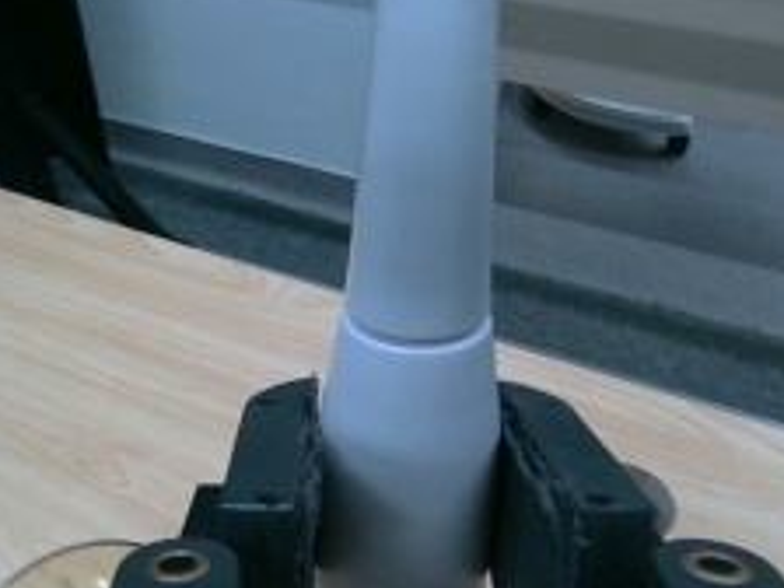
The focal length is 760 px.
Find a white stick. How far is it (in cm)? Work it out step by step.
Pixel: (411, 421)
Endpoints: (327, 393), (495, 397)
Span in the image = √((495 − 327)² + (397 − 393)²) = 168 px
Actual span ≈ 1.9 cm
Depth = focal length × actual span / span in the image = 760 × 1.9 / 168 = 8.6 cm
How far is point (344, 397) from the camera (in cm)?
8.7
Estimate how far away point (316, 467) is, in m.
0.089
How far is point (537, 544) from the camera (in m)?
0.081
